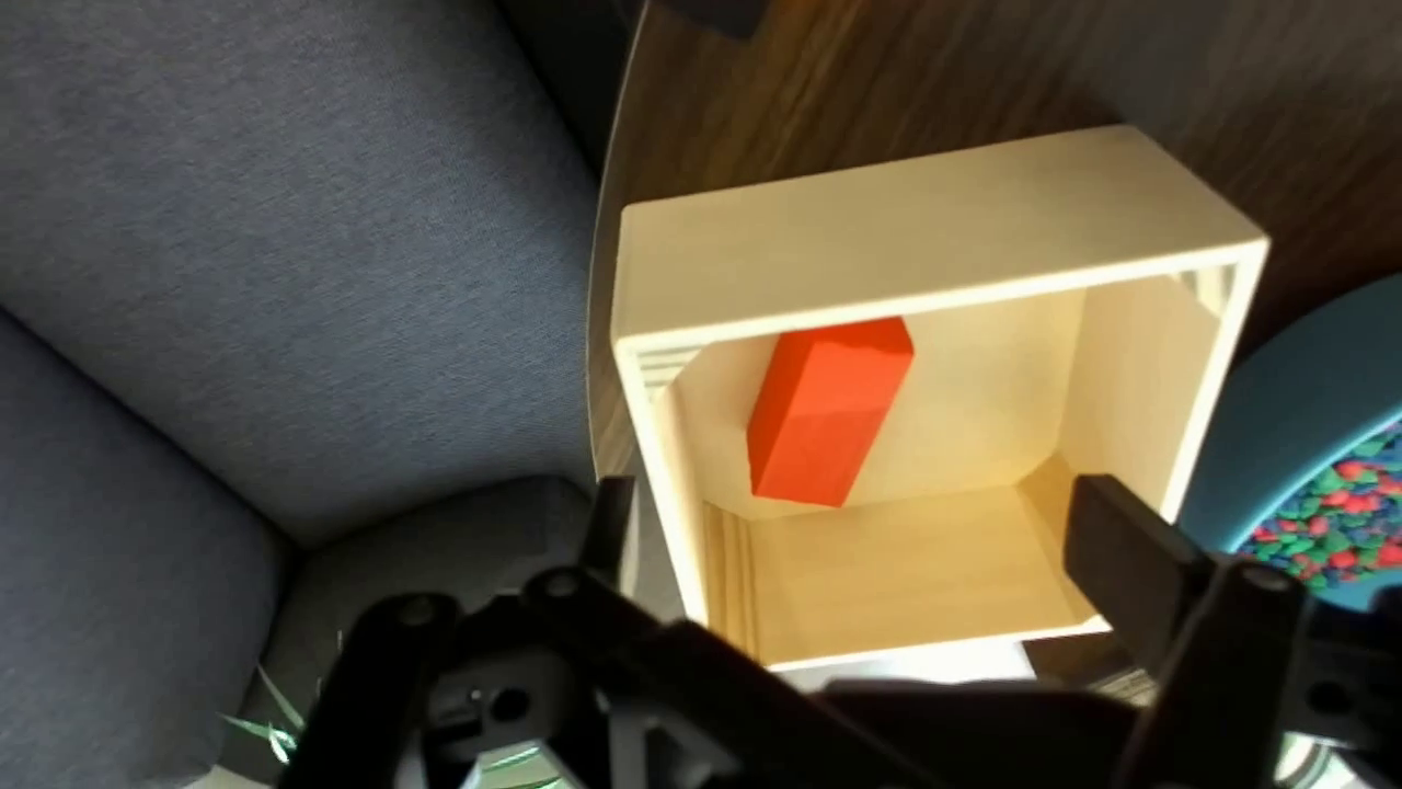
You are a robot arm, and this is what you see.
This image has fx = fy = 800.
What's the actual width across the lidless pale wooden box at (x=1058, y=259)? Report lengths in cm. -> 13.1 cm
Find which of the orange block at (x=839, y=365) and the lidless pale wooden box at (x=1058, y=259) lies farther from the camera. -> the orange block
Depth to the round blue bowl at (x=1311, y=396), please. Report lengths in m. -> 0.207 m
